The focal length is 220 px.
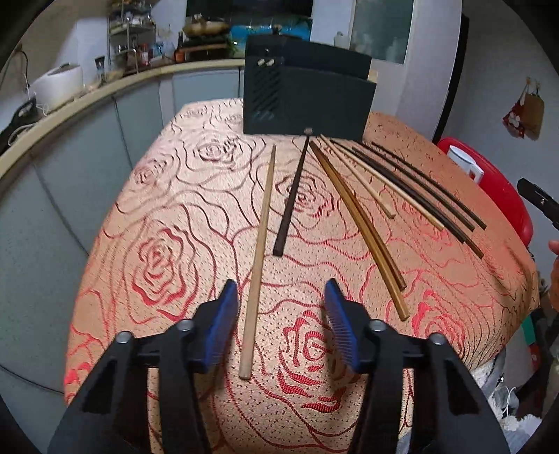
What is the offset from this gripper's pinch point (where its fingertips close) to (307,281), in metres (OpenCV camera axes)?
(0.020, 0.000, 0.016)

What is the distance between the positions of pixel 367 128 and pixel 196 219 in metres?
0.419

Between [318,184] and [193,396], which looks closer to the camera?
[193,396]

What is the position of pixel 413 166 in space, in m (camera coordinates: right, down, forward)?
(0.237, -0.115, 0.312)

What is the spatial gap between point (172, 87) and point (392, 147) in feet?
3.668

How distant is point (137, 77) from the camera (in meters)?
0.580

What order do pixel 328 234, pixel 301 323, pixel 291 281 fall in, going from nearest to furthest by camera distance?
pixel 301 323, pixel 291 281, pixel 328 234

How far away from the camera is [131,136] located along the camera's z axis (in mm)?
682

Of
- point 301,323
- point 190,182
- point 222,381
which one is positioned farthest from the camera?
point 190,182

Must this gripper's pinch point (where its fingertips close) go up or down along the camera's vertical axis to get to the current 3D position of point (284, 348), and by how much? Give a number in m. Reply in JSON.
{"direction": "down", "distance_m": 0.033}

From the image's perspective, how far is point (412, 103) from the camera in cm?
77.7

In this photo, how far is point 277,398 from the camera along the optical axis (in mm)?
91

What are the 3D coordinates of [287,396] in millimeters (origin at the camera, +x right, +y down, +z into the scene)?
(5, 89, 92)

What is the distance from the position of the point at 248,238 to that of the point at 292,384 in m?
0.111

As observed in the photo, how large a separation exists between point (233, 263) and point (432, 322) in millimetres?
161

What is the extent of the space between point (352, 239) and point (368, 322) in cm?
10.3

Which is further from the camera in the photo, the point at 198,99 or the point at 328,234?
the point at 198,99

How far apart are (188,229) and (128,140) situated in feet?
2.690

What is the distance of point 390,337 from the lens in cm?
6.9

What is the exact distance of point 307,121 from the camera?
30.9 centimetres

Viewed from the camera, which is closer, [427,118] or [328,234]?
[328,234]

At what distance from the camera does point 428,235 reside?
0.190 meters

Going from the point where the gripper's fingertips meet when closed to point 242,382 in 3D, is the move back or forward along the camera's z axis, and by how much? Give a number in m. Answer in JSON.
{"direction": "back", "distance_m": 0.034}

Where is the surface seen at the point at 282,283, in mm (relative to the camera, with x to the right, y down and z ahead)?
(2, 35, 144)

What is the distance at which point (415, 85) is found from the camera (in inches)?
27.62

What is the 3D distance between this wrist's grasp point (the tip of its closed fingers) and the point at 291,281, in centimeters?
1.8

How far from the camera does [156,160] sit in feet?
0.813
